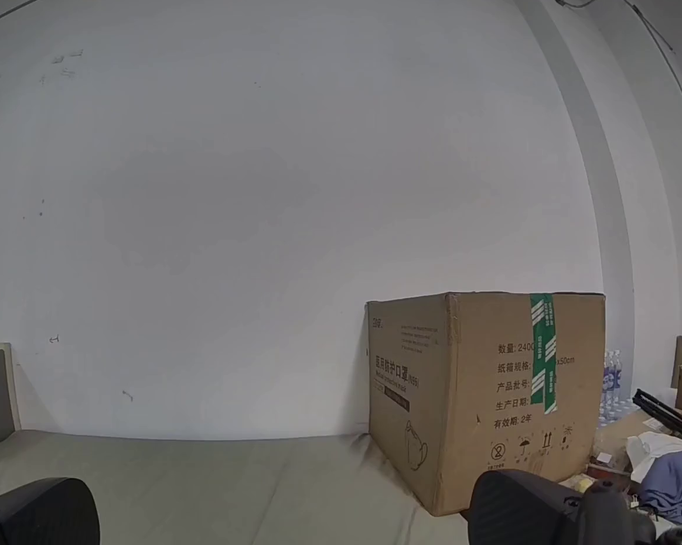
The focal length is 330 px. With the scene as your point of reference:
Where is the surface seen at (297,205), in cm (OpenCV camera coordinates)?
(-15.6, -25.3, 123.7)

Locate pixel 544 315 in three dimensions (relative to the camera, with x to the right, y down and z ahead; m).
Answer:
(0.479, 0.081, 0.696)

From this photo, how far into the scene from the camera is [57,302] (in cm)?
98.7

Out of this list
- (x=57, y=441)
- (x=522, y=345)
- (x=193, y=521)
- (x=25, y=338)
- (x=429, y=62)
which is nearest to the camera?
(x=193, y=521)

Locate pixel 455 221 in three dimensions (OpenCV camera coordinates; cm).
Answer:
(48.4, -22.0, 136.5)

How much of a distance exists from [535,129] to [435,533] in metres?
1.872

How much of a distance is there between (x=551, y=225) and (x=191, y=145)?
5.521ft

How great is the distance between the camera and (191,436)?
3.407ft

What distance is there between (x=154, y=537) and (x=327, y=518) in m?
0.376

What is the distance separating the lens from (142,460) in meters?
0.787

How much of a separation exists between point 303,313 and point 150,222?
679mm

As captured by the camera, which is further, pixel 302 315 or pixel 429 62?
pixel 429 62

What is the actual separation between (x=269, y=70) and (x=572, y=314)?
1.429 meters

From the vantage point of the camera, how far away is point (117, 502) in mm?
529

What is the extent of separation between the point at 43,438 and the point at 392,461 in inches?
50.67

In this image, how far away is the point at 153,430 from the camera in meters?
1.008

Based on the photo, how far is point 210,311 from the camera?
1121mm

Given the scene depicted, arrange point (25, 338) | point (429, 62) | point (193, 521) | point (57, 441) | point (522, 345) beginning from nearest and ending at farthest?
1. point (193, 521)
2. point (522, 345)
3. point (57, 441)
4. point (25, 338)
5. point (429, 62)

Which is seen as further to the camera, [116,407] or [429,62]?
[429,62]

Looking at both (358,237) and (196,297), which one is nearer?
(196,297)

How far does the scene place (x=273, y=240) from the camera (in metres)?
1.202

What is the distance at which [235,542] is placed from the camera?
0.471 m

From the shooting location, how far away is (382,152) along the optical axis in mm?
1337
